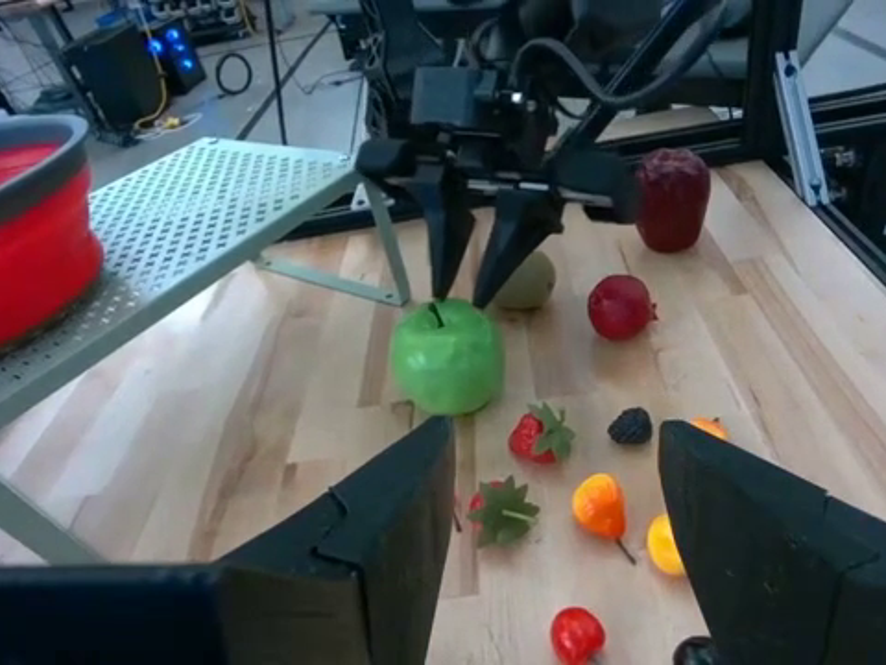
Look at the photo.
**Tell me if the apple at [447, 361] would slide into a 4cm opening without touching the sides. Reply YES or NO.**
NO.

